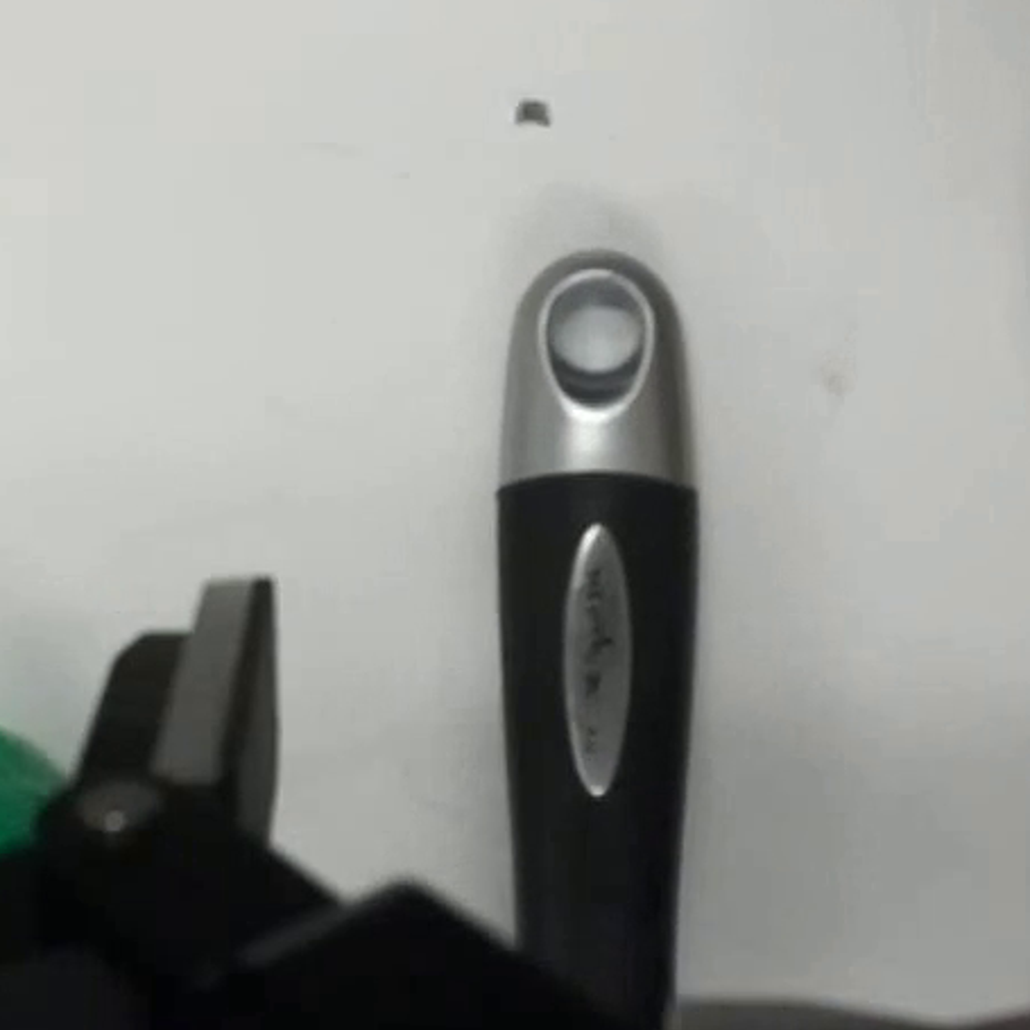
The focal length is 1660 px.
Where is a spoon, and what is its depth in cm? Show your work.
Pixel: (591, 655)
Endpoints: (503, 640), (691, 640)
Apparent span = 691 - 503 = 188 px
Actual span ~ 2.6 cm
Distance from the camera = focal length * actual span / apparent span = 1660 * 2.6 / 188 = 23.0 cm
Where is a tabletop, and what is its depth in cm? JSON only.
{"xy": [186, 202], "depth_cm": 25.6}
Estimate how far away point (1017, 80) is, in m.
0.24
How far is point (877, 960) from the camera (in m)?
0.26
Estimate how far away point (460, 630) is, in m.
0.26
